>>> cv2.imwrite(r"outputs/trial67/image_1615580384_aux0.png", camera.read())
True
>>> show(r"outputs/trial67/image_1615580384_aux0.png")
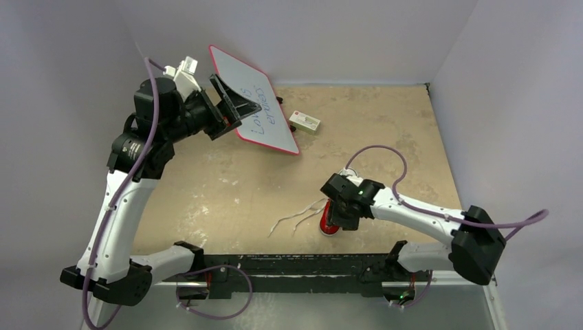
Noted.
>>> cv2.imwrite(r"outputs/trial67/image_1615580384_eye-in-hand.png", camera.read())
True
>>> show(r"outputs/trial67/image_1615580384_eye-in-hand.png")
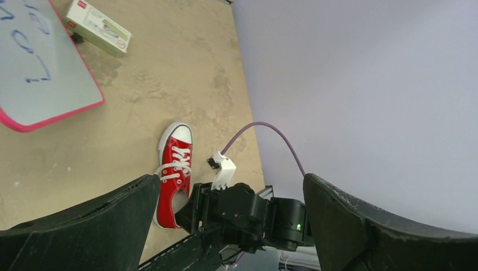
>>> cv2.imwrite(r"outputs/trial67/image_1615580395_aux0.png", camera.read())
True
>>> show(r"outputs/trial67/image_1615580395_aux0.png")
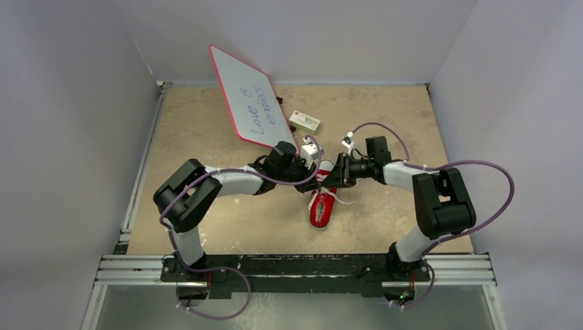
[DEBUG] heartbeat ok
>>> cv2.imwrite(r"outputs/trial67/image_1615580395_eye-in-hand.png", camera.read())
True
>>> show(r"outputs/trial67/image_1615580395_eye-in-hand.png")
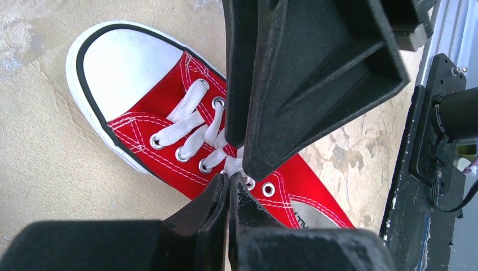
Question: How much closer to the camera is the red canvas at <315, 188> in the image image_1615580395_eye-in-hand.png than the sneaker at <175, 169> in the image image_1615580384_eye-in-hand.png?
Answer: 0.379 meters

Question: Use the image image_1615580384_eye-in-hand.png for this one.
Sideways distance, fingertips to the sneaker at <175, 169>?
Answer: 0.147 meters to the left

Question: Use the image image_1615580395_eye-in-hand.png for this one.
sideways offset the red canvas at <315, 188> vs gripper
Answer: 0.061 meters to the right

